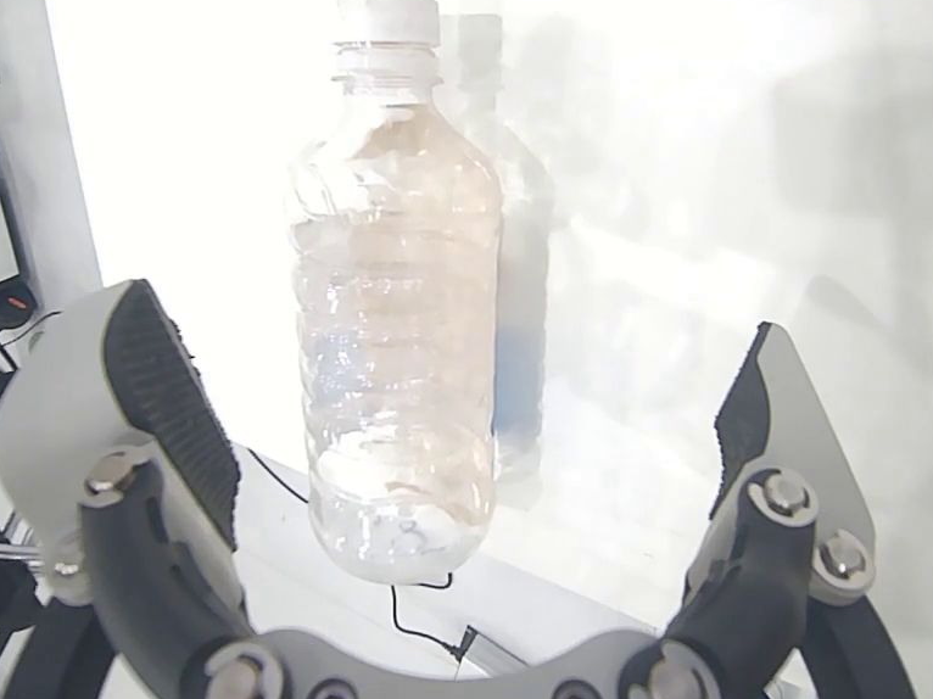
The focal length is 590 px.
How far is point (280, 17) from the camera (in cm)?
21.3
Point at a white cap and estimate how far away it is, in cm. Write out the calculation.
Location: (372, 18)
Opposite edges: (342, 19), (439, 22)
Size in pixels = sqrt((439 - 342)^2 + (22 - 19)^2) = 97 px
Real size: about 2.5 cm
Depth = focal length * real size / size in pixels = 590 * 2.5 / 97 = 15.2 cm
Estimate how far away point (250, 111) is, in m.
0.23
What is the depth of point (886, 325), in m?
0.15
